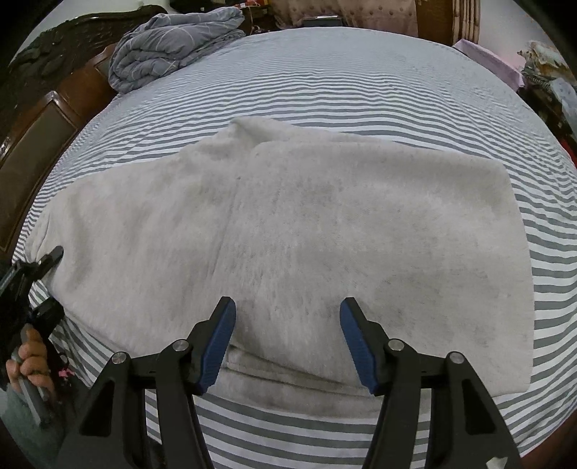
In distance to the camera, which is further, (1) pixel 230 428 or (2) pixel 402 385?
(1) pixel 230 428

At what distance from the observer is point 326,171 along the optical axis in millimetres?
168

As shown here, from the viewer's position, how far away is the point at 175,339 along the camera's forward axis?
14.5 cm

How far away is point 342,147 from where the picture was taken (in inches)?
6.70

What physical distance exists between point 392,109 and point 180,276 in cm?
31.9

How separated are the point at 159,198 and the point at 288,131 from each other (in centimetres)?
15.4

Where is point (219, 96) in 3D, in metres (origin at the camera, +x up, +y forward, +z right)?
(0.275, 0.328, -0.124)

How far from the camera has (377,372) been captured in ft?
0.208

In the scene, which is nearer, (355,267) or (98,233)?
(355,267)

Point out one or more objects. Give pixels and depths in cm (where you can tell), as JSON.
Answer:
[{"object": "striped bed", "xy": [325, 71], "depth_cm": 32.2}, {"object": "crumpled grey duvet", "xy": [169, 45]}, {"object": "dark wooden headboard", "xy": [43, 119]}]

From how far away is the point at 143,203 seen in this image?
8.35 inches

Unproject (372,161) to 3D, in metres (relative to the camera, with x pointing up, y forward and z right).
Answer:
(0.068, 0.161, 0.069)

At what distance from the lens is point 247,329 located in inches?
5.18

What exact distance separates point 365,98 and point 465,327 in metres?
0.306

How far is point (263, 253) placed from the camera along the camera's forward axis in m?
0.152

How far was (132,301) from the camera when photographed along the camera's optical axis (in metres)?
0.162

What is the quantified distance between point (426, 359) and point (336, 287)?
73 mm

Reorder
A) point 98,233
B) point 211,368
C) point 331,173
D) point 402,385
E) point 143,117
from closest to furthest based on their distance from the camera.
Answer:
1. point 402,385
2. point 211,368
3. point 331,173
4. point 98,233
5. point 143,117
